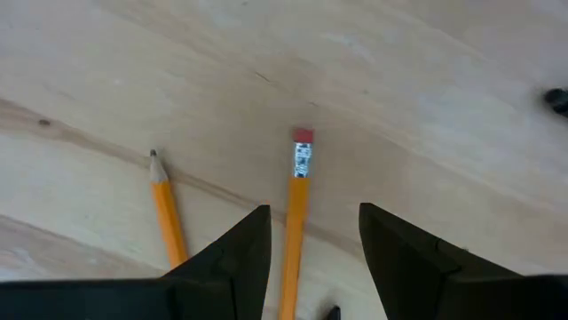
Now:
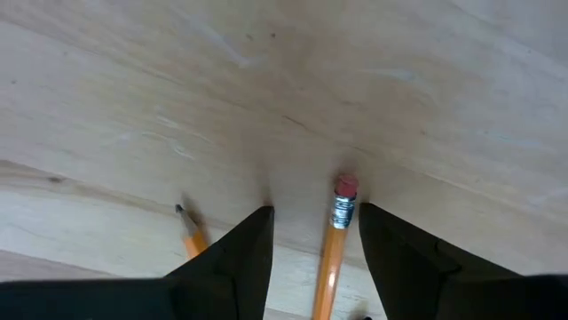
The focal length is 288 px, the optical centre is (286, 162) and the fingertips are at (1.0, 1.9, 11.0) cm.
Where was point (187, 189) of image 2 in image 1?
[163, 135]
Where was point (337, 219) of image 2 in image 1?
[297, 168]
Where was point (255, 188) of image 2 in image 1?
[222, 137]
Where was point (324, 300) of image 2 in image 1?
[289, 282]
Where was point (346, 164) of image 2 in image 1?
[302, 117]
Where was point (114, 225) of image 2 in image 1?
[86, 173]
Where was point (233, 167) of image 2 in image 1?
[205, 117]
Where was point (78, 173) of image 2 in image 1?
[69, 117]
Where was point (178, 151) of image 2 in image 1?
[160, 98]
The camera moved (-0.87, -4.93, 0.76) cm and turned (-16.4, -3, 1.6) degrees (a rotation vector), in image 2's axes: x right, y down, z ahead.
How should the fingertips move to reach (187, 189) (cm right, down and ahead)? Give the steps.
Match in image 1: (163, 135)
Lens distortion: small
With the camera's turn undone = (163, 135) rotated by (16.4, 3, -1.6) degrees = (171, 52)
Disparity in y = 52 − 189 = -137 px
Pixels from centre = 52 − 162 = -110 px
Depth = (focal length × move down − pixels from centre × move ahead) / disparity = (288 × (-4.93) − (-110) × 0.76) / (-137) = (-1419.84 − (-83.6)) / (-137) = -1336.24 / (-137) = 9.8 cm
Right of the camera = (x − centre x) × depth / focal length = (187 − 286) × 9.8 / 288 = -3.4 cm
Down from the camera = (y − centre y) × depth / focal length = (189 − 162) × 9.8 / 288 = 0.9 cm
From the fingertips = (right, down, depth) − fingertips = (-3.4, 0.9, 9.8) − (1.0, 1.9, 11.0) = (-4.4, -1.0, -1.2) cm
Between the fingers? maybe
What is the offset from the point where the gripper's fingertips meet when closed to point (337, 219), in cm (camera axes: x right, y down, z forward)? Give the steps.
Match in image 1: (297, 168)
Lens distortion: small
With the camera's turn undone = (297, 168) rotated by (16.4, 3, -1.6) degrees = (312, 83)
Disparity in y = 83 − 219 = -136 px
Pixels from centre = 83 − 162 = -79 px
Depth = (focal length × move down − pixels from centre × move ahead) / disparity = (288 × (-4.93) − (-79) × 0.76) / (-136) = (-1419.84 − (-60.04)) / (-136) = -1359.8 / (-136) = 10.0 cm
Right of the camera = (x − centre x) × depth / focal length = (337 − 286) × 10.0 / 288 = 1.8 cm
Down from the camera = (y − centre y) × depth / focal length = (219 − 162) × 10.0 / 288 = 2.0 cm
From the fingertips = (right, down, depth) − fingertips = (1.8, 2.0, 10.0) − (1.0, 1.9, 11.0) = (0.8, 0.1, -1.0) cm
Between the fingers? yes
